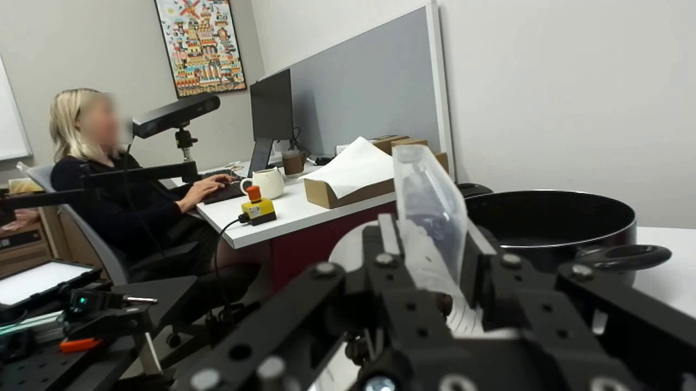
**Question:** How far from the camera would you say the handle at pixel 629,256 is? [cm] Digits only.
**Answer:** 36.8

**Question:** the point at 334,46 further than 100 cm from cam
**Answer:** Yep

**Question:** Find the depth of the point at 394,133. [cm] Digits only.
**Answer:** 157.6

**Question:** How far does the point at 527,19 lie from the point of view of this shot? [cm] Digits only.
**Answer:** 103.5

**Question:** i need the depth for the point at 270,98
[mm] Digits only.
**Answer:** 2077

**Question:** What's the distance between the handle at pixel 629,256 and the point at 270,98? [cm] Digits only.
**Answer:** 191.9

